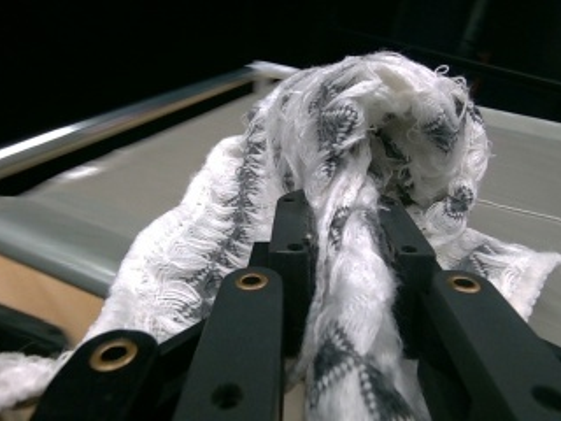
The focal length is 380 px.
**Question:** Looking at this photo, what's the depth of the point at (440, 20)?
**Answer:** 1.512 m

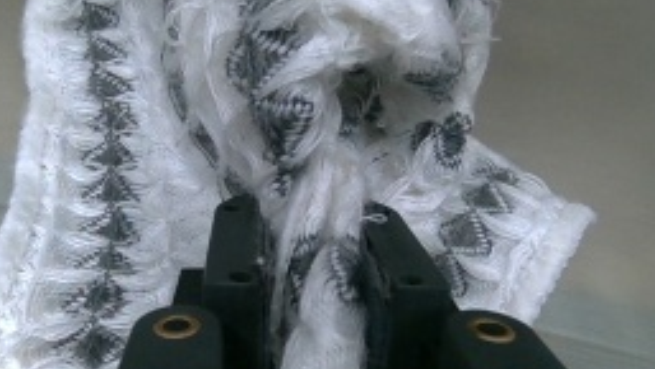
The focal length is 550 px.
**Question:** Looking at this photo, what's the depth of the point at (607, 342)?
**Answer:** 0.122 m

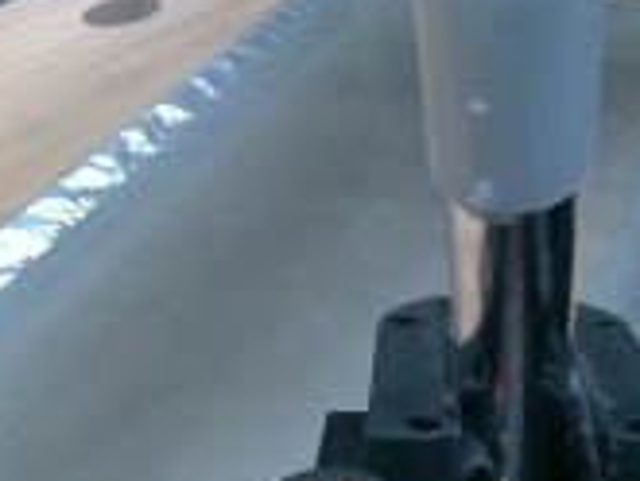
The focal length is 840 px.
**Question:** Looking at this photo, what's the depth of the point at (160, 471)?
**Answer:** 0.252 m

